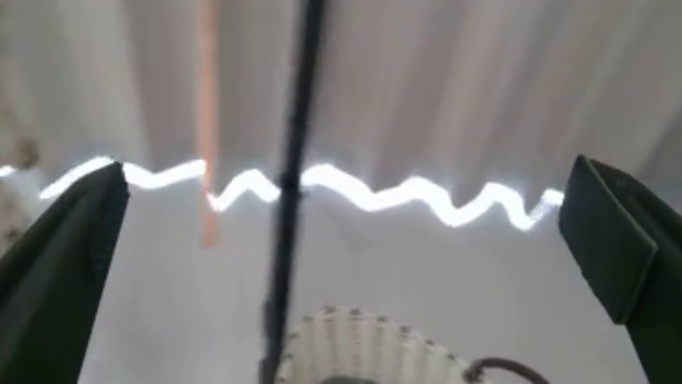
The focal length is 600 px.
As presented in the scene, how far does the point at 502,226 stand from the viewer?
1.548 metres

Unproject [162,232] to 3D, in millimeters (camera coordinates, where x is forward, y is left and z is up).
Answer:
(1351, 413, -92)

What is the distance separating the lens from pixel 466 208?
1.556 metres

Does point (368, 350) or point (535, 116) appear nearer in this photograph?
point (368, 350)

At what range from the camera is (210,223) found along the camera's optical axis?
139.0 cm

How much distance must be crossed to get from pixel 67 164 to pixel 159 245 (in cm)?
30.8

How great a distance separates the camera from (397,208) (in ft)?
4.987

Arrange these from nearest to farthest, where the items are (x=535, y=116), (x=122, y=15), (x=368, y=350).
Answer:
1. (x=368, y=350)
2. (x=122, y=15)
3. (x=535, y=116)

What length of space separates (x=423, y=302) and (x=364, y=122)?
0.434 m

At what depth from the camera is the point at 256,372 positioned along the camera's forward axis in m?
1.201

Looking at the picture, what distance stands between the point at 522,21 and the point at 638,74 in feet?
0.958

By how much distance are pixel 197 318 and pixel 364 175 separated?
1.758 ft

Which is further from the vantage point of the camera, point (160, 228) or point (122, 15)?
point (160, 228)

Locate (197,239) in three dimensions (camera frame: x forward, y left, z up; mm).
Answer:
(1356, 332, -109)

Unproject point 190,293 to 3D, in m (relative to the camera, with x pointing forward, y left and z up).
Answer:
(1.279, 0.329, -0.219)

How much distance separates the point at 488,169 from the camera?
1.488 metres

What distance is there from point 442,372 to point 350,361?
128 millimetres

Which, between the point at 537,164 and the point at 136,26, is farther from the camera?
the point at 537,164

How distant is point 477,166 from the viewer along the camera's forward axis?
58.13 inches

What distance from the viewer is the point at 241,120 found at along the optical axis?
1336 mm

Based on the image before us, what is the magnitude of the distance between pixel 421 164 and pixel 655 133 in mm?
525

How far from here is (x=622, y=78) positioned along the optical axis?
1.258 meters

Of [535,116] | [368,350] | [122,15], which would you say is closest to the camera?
[368,350]
